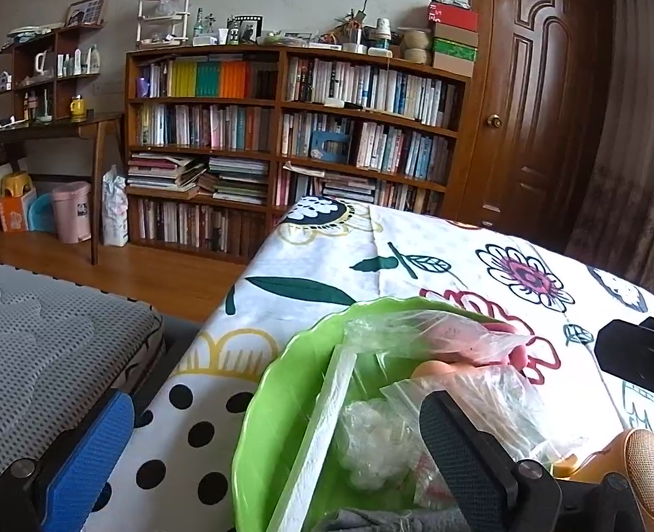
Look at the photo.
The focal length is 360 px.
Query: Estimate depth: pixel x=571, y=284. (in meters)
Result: That's 0.454 meters.
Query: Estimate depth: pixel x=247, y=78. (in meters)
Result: That's 1.477 meters.
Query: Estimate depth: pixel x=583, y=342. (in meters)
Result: That's 0.329 meters.
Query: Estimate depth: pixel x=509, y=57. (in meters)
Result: That's 1.404 meters.
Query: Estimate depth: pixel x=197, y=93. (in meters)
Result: That's 1.521 meters.
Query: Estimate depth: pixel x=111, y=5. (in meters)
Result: That's 1.389 meters.
